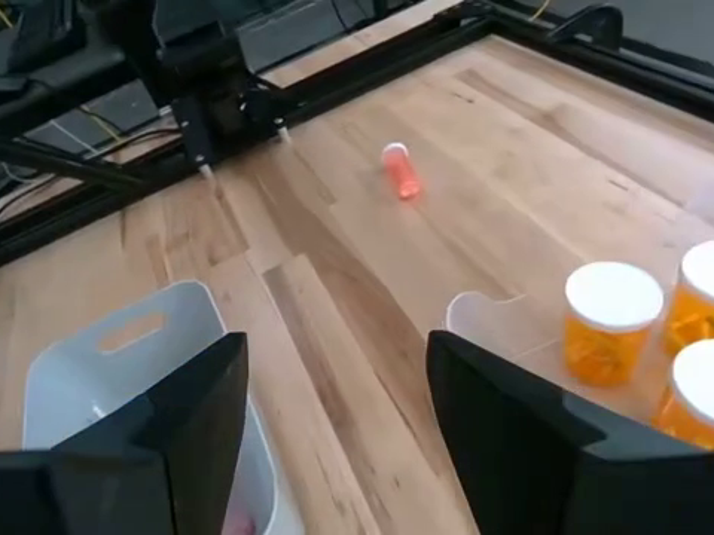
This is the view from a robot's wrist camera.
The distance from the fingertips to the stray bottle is 15.1 inches.
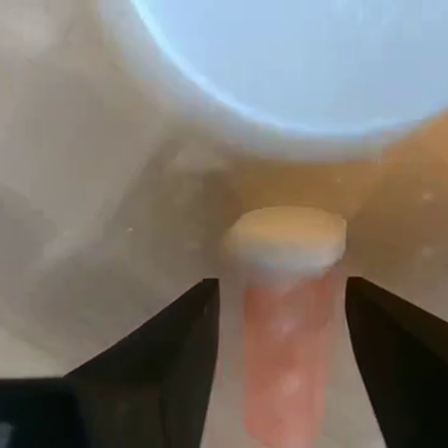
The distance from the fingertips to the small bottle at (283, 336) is 0.6 inches.
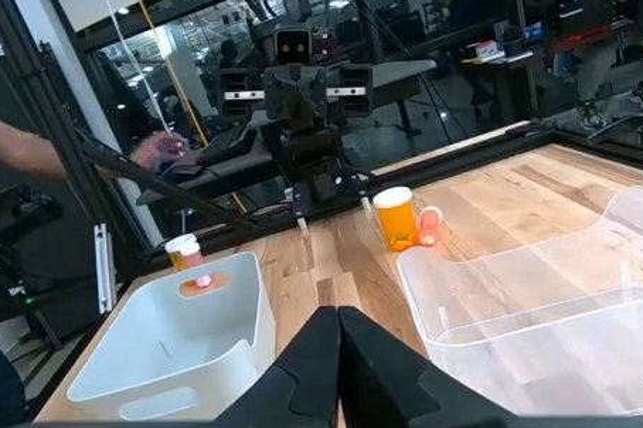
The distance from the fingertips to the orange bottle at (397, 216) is 17.5 inches.
